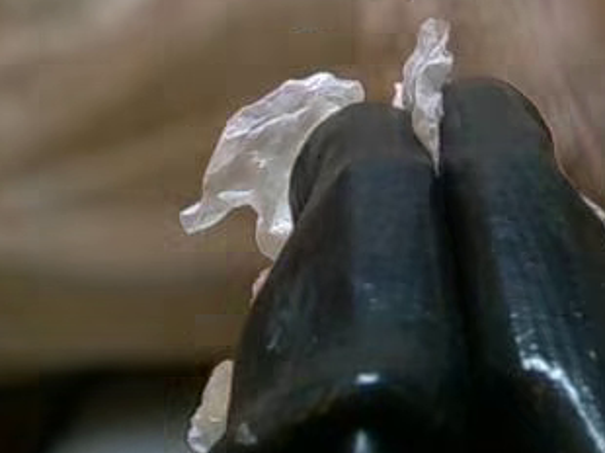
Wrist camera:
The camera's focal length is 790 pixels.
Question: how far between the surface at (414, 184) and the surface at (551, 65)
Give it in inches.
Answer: About 4.5in

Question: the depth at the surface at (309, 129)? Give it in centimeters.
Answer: About 12.8cm

